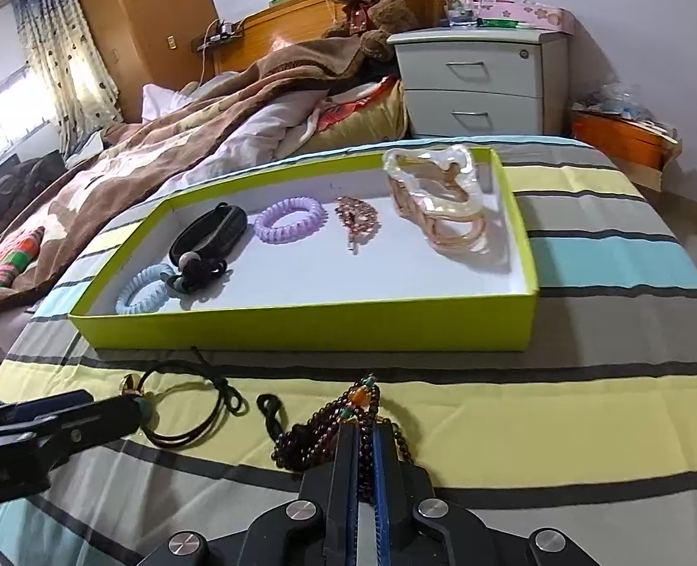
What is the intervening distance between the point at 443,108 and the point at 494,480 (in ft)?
3.268

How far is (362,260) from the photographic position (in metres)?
0.218

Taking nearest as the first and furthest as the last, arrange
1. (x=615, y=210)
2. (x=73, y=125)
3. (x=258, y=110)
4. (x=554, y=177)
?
(x=615, y=210)
(x=554, y=177)
(x=258, y=110)
(x=73, y=125)

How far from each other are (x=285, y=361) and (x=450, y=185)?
139 millimetres

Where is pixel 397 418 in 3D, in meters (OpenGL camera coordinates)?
(0.019, -0.052, -0.138)

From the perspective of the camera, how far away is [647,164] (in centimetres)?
78.7

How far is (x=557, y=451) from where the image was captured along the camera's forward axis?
11.0 centimetres

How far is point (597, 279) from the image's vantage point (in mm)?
168

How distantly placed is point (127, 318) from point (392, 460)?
166 mm

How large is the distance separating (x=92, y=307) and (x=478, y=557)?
0.911ft

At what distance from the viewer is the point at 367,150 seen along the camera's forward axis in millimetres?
358

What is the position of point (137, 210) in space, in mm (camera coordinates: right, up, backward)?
(-272, 103, -429)

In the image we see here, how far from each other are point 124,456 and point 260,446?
0.081 meters

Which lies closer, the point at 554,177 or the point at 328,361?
the point at 328,361

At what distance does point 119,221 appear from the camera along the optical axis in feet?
1.400

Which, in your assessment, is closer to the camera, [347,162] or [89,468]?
[89,468]

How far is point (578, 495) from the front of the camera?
9.5 cm

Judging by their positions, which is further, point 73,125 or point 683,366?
point 73,125

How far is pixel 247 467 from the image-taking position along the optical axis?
13.5 cm

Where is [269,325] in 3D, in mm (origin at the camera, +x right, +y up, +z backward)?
(-35, -19, -163)

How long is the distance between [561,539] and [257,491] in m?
0.112

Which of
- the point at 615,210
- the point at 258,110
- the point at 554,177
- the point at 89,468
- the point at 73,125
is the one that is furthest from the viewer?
the point at 73,125

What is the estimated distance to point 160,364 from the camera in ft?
0.637
